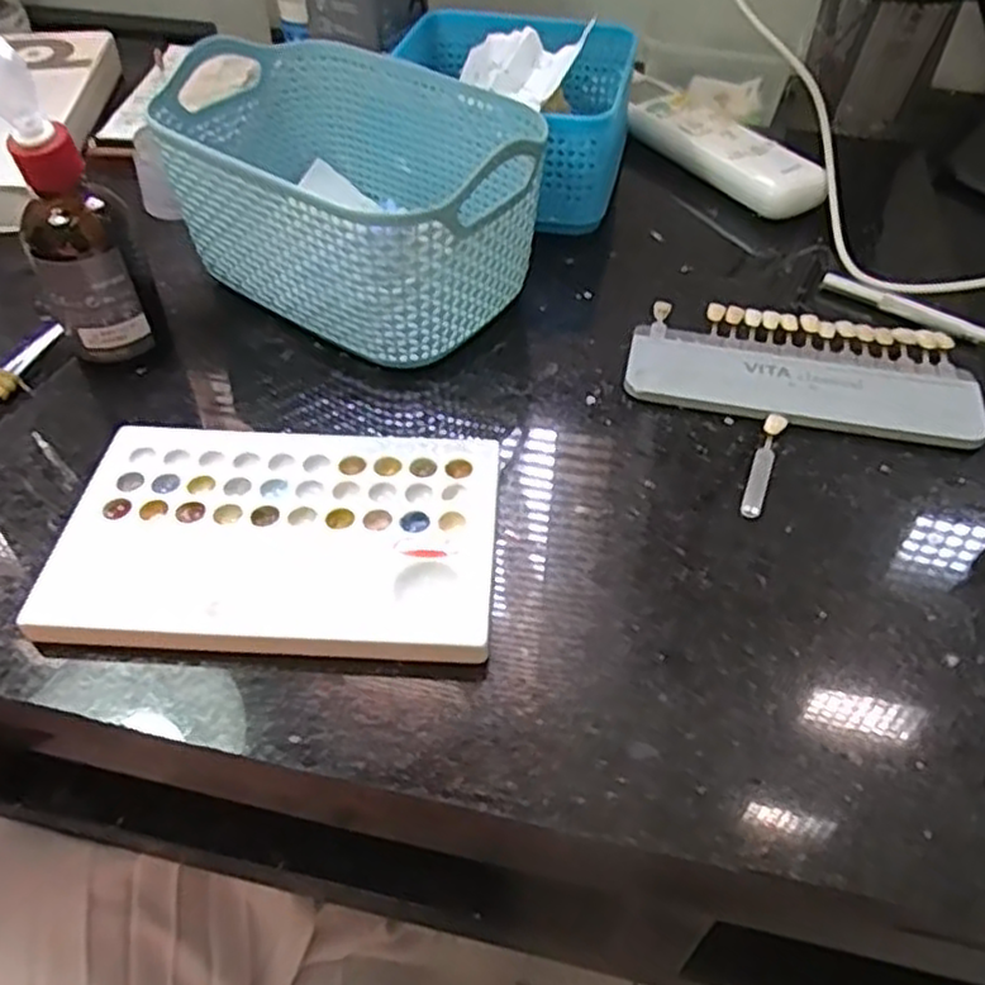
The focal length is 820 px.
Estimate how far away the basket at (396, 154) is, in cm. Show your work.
Edge pixels: (148, 124), (546, 124)
Physical size ≈ 18.5 cm
Size in pixels = 546 − 148 = 398 px
Distance = focal length × physical size ÷ size in pixels = 820 × 18.5 ÷ 398 = 38.1 cm
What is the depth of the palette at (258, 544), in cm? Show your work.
Edge pixels: (48, 556), (493, 577)
Physical size ≈ 16.2 cm
Size in pixels = √((493 − 48)² + (577 − 556)²) = 445 px
Distance = focal length × physical size ÷ size in pixels = 820 × 16.2 ÷ 445 = 29.9 cm
